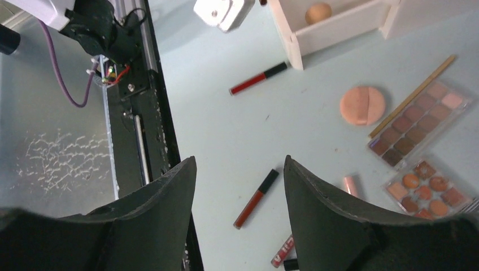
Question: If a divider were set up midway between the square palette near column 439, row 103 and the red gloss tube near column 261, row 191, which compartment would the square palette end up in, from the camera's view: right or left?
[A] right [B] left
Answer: A

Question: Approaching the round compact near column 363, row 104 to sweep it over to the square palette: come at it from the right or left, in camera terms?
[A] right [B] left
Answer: B

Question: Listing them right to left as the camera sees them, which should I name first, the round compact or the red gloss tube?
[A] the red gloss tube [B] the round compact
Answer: B

